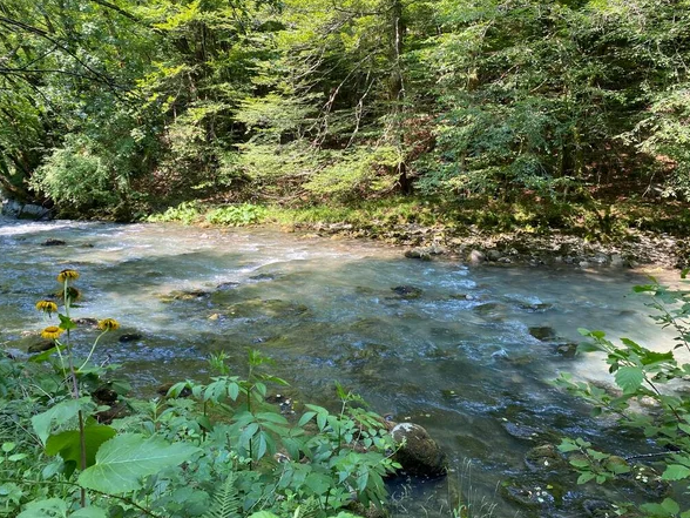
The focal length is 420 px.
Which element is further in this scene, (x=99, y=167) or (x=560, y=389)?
(x=99, y=167)

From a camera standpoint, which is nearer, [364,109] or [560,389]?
[560,389]

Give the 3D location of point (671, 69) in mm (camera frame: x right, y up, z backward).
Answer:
(6886, 3981, -8901)

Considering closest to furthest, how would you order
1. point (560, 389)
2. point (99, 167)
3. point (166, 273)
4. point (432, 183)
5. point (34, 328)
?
1. point (560, 389)
2. point (34, 328)
3. point (166, 273)
4. point (432, 183)
5. point (99, 167)

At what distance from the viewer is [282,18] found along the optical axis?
1106 cm

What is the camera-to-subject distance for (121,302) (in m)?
7.05

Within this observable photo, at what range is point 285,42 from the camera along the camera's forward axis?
11496mm

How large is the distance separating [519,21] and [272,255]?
8.22m

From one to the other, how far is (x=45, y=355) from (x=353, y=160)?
444 inches

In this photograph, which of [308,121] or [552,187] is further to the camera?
[308,121]

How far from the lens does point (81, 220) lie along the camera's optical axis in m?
15.0

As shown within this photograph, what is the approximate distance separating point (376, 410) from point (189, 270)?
6111 millimetres

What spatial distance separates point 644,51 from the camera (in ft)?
28.8

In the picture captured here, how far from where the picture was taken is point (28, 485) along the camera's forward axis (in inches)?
76.2

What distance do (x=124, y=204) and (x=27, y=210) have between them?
381 centimetres

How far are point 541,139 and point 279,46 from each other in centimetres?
735

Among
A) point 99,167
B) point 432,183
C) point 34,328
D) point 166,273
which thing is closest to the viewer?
point 34,328

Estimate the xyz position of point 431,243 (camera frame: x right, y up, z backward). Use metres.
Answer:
(2.14, 0.38, -10.53)

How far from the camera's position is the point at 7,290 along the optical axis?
7.44 meters

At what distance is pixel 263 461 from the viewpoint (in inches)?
73.7

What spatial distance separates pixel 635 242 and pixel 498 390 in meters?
7.50

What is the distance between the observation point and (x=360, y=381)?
4.73 metres

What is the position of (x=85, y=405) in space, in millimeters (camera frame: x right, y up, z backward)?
(-638, -360, -1045)
